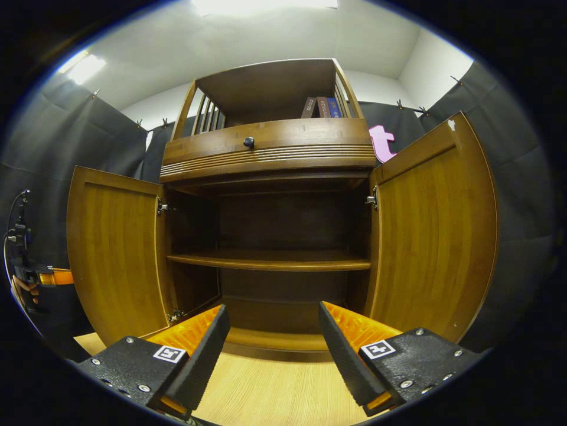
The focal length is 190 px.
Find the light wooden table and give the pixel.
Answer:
[275, 390]

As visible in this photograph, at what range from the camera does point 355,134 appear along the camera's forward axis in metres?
0.397

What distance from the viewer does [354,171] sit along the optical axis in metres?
0.404

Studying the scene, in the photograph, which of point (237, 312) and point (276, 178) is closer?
point (276, 178)

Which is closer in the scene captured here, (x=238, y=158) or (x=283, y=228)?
(x=238, y=158)

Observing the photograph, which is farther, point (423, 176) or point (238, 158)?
point (238, 158)

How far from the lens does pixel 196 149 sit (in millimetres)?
449

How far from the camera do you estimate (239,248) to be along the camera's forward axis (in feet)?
2.593

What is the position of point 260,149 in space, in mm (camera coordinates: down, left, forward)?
(-171, 52, 422)

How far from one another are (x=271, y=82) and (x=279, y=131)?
47.2 cm

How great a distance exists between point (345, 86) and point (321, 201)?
0.527 meters

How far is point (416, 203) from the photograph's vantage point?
231 mm

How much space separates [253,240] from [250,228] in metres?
0.064

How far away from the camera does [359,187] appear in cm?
50.7

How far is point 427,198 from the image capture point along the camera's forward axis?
0.202 m

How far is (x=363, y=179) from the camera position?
42.4cm

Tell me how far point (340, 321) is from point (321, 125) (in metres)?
0.450

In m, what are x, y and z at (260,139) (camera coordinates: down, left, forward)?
(-0.202, 0.054, 0.426)

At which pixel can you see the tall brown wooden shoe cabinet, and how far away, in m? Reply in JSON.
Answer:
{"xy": [269, 177], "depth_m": 0.430}

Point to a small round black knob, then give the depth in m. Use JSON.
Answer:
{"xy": [248, 141], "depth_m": 0.412}
